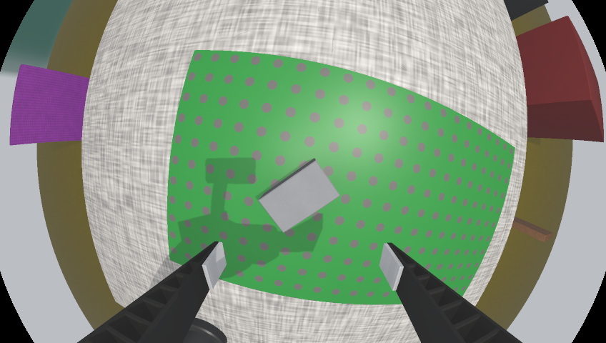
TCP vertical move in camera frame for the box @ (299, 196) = up
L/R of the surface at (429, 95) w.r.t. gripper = right
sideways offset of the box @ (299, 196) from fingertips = left: 0.4 cm
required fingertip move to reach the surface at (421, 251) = right: 16.0 cm / down: 7.8 cm / forward: 10.0 cm
